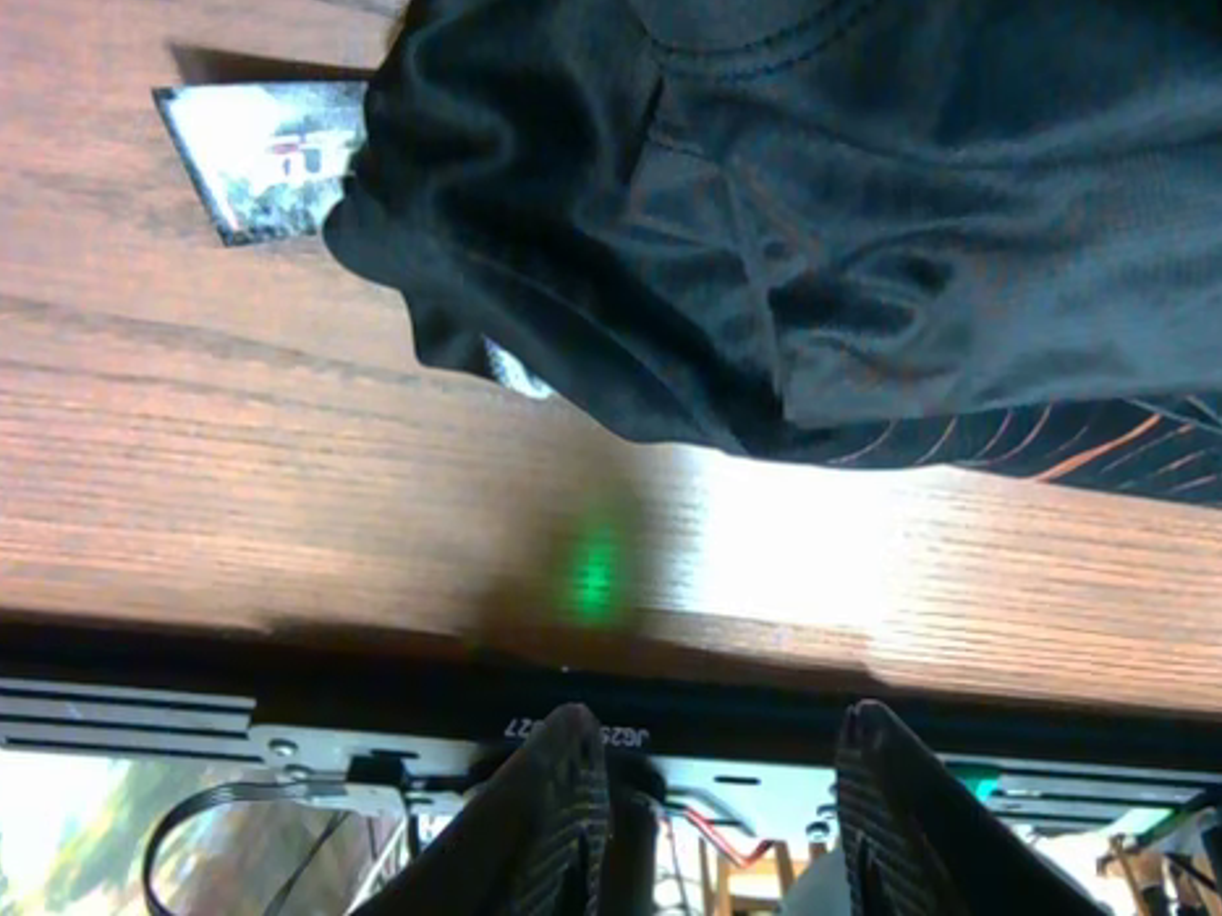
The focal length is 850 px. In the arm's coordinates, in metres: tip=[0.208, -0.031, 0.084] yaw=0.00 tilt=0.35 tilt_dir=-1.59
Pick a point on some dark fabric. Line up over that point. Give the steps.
Dark fabric: pixel (838, 210)
Spot straight below the gripper: (723, 268)
Gap right in the picture ≈ 0.019 m
Gap up in the picture ≈ 0.016 m
Picture right, in the arm's axes = (cos(yaw), sin(yaw)) = (cos(0.00), sin(0.00)) = (1.000, 0.000)
Picture up, in the arm's axes = (-sin(yaw), cos(yaw)) = (0.000, 1.000)
Move = gap right × picture right + gap up × picture up = 0.019 × (1.000, 0.000) + 0.016 × (0.000, 1.000) = (0.019, 0.016) m
New position = tip + move = (0.208, -0.031) + (0.019, 0.016) = (0.227, -0.015) m
Distance to move = √(0.019² + 0.016²) = 0.025 m
Lined up before the move (within 0.02 m)? 0.025 ≥ 0.02, so no
